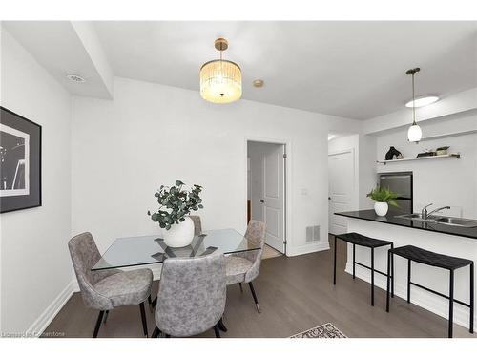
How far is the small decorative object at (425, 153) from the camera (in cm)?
370.3
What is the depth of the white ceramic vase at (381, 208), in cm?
270.3
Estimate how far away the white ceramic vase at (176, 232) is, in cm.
182.1
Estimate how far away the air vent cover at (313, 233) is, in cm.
393.4
